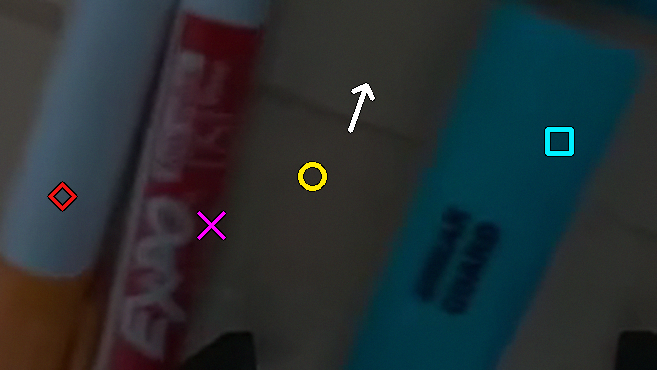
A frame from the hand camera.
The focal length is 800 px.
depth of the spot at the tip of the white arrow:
10 cm
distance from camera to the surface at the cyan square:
8 cm
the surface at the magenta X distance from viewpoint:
10 cm
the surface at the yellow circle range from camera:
10 cm
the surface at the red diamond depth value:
10 cm
